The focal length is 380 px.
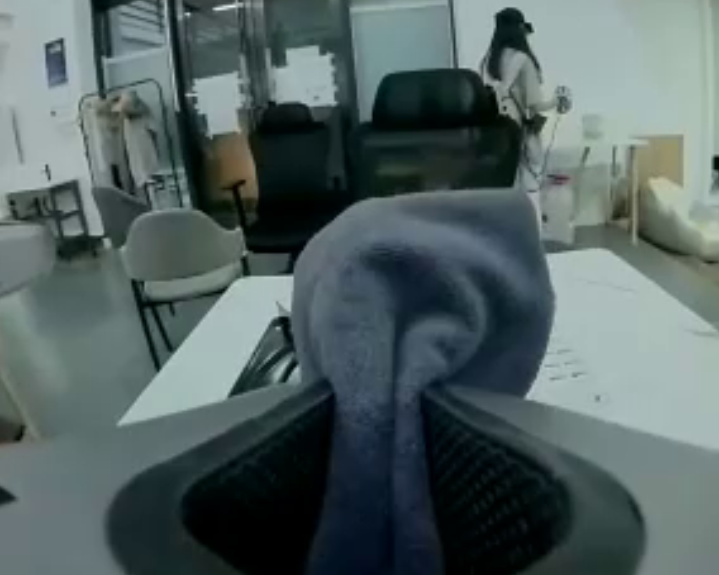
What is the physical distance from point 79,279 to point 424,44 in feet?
11.339

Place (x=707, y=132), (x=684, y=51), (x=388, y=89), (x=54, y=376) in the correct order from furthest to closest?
(x=707, y=132) > (x=684, y=51) > (x=54, y=376) > (x=388, y=89)

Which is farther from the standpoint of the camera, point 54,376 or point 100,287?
point 100,287

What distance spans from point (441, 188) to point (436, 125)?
7.43 inches

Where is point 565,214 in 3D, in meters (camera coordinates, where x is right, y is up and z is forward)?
(1.448, 0.470, 2.433)

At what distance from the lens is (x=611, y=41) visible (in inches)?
88.03

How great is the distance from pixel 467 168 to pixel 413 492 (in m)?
1.051

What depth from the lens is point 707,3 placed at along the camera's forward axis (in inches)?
75.45

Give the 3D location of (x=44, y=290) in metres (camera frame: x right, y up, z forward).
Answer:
(-2.537, -0.135, 2.682)

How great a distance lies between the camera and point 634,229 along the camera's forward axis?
2.287 metres

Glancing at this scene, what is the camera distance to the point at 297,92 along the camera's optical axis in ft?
9.767

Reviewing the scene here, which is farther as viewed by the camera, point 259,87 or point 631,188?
point 259,87

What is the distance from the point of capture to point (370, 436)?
0.104 metres

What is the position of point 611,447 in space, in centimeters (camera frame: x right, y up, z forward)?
(5.3, -3.7, 7.4)

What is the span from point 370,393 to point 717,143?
167.20 inches

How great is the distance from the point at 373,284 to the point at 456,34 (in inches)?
122.10

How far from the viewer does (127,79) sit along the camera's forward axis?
305.7 cm

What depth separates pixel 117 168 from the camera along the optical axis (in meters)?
3.222

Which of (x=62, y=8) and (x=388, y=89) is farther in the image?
(x=62, y=8)

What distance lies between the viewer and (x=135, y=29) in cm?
285.8

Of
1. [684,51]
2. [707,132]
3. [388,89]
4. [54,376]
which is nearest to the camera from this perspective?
[388,89]

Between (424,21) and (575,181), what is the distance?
5.898ft

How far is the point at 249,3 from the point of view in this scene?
2640 millimetres
